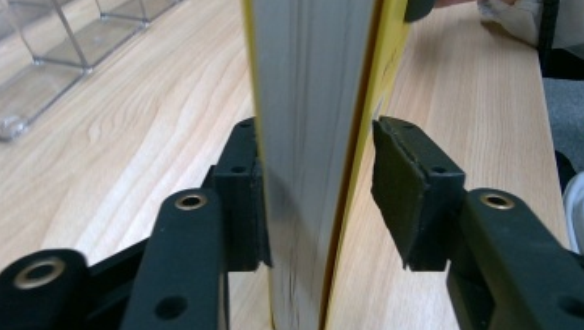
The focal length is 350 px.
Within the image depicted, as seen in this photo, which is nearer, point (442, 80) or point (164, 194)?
point (164, 194)

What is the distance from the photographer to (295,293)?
108 millimetres

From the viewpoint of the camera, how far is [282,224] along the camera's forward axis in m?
0.088

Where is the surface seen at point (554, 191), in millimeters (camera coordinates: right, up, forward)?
(155, -16, 203)

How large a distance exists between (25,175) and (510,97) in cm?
33.0

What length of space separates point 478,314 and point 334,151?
4.2 centimetres

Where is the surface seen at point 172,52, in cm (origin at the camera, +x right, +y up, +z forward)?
(-9.9, 9.4, 29.1)

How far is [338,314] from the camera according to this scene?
15.6 cm

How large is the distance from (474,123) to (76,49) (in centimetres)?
28.9

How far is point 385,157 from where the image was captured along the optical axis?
0.095 meters

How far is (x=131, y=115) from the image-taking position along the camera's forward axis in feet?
0.778

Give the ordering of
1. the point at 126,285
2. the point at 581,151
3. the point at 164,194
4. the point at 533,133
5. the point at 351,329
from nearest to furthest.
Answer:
1. the point at 126,285
2. the point at 351,329
3. the point at 164,194
4. the point at 533,133
5. the point at 581,151

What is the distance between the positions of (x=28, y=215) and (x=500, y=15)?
0.389 m

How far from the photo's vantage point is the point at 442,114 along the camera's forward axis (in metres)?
0.247

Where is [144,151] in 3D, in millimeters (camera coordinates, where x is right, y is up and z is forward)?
(-90, 9, 216)

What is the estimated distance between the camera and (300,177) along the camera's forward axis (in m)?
0.077

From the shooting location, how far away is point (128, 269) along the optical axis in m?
0.069

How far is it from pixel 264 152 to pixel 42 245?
15.5cm

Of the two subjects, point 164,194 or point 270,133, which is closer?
point 270,133

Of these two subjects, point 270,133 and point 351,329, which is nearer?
point 270,133

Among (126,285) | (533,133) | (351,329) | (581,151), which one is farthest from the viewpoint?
(581,151)

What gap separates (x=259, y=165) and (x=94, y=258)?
0.130 meters

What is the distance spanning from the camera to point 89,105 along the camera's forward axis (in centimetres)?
24.2
